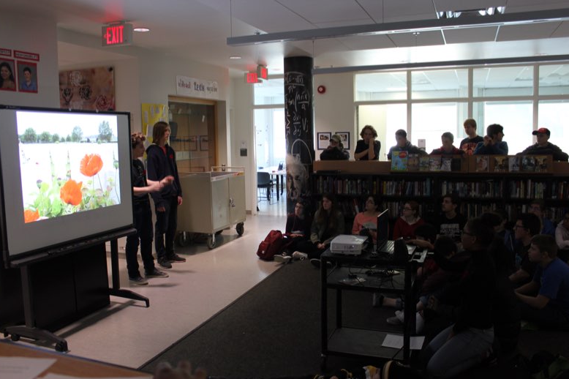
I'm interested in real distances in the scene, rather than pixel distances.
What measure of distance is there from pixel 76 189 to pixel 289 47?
14.1ft

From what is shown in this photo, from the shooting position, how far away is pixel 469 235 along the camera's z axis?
338 centimetres

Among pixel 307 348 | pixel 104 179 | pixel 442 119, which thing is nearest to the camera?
pixel 307 348

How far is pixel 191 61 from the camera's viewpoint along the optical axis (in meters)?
8.58

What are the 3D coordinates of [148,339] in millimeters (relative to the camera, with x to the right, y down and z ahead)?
(-1172, 1291, 4344)

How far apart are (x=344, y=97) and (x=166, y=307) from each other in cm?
695

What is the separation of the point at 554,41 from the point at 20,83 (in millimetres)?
7496

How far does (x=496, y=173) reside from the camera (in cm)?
654

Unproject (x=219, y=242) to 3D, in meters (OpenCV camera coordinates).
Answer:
(-1.06, 0.86, 8.21)

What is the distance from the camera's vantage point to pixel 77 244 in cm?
447

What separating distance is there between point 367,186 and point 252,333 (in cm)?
345

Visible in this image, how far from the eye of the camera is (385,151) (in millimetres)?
11220

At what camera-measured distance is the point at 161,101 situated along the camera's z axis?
25.3ft

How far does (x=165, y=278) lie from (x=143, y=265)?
0.61 metres

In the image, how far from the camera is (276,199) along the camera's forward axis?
520 inches

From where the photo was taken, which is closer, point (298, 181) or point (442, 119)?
point (298, 181)

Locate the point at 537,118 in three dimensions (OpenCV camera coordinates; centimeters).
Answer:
(509, -143, 1018)

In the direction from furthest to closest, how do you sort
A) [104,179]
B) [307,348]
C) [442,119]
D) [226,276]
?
[442,119] → [226,276] → [104,179] → [307,348]

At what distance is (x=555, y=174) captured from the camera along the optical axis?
6331mm

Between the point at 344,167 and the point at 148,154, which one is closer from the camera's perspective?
the point at 148,154

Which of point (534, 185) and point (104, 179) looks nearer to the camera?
point (104, 179)

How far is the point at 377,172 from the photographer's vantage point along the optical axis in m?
7.27

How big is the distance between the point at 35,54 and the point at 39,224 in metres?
2.09
